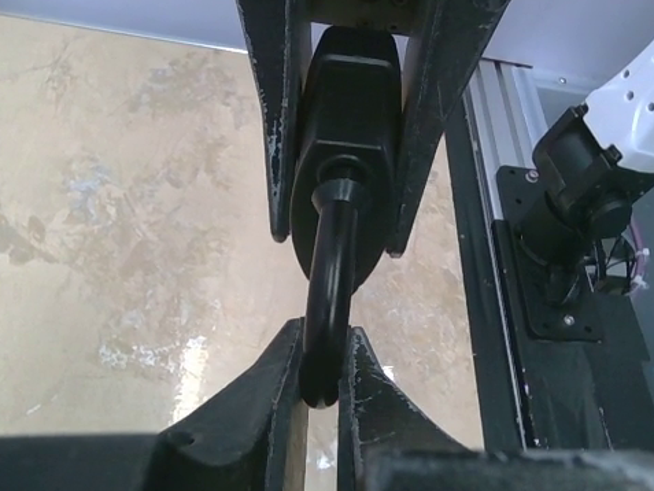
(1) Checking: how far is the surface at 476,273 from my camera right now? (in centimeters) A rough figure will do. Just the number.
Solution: 49
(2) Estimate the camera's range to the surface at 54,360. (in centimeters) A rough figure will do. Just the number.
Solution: 39
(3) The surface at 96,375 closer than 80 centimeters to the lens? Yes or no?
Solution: yes
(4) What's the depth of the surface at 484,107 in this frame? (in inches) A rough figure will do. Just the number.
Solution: 25
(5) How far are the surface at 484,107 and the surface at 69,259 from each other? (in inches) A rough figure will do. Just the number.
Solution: 19
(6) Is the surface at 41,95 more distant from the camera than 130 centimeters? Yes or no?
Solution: no
